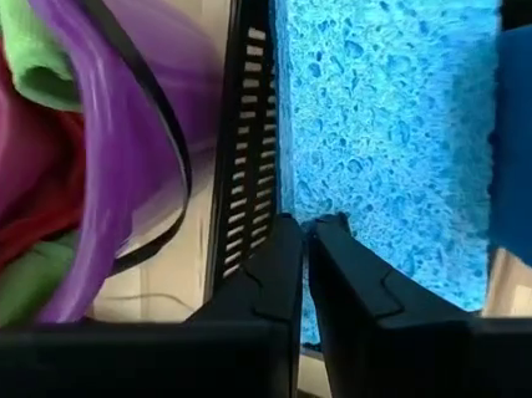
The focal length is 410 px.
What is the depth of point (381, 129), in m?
0.111
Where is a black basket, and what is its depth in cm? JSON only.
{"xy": [246, 168], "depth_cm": 19.0}
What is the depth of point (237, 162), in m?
0.187
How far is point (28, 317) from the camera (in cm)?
11.8
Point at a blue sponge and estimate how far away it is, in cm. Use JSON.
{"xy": [388, 20], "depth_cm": 10.9}
